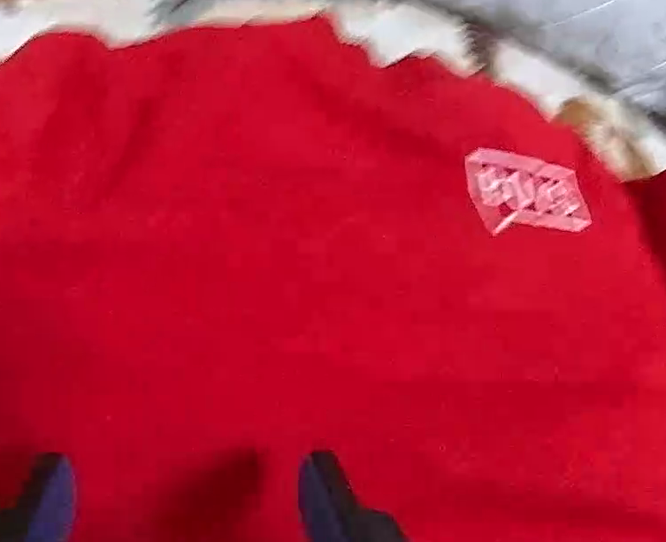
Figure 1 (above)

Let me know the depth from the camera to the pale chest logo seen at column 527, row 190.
Looks like 29 centimeters.
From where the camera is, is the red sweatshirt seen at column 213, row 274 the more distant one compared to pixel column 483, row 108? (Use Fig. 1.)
nope
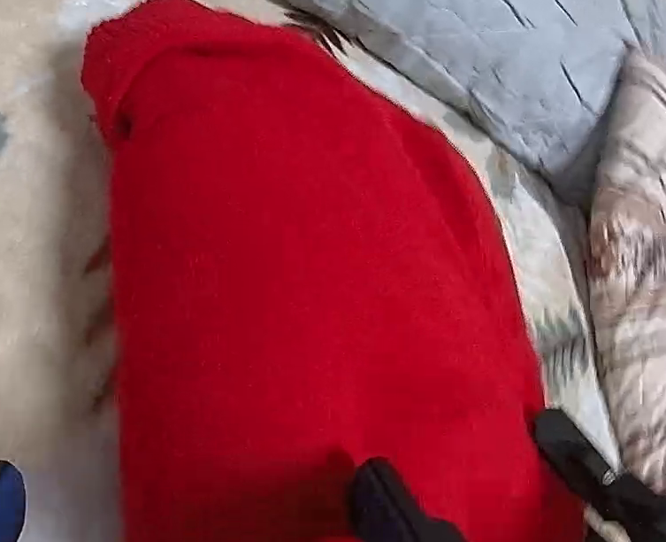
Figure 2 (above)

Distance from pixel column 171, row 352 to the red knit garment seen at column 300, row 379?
~3 centimeters
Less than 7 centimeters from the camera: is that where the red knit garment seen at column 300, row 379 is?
nope
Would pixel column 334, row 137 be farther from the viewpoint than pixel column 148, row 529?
yep
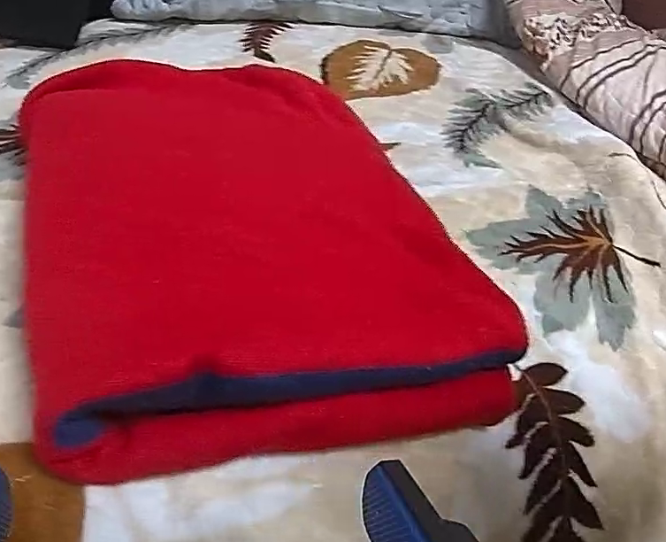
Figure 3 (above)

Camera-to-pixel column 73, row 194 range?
21 centimeters or so.
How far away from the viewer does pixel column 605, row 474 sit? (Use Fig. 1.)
Approximately 20 centimeters.
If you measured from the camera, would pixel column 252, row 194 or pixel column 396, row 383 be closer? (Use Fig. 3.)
Pixel column 396, row 383, I think.
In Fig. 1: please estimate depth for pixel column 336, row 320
That's 18 centimeters.
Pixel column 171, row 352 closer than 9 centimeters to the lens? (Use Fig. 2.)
nope
